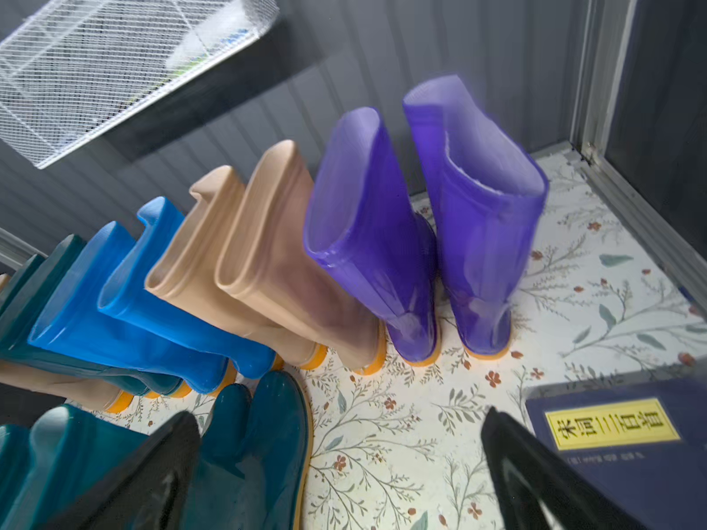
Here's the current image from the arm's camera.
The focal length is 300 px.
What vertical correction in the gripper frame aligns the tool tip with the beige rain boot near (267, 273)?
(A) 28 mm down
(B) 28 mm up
A
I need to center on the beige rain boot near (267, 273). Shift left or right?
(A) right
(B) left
B
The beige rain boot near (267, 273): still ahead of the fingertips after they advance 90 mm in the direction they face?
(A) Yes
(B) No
A
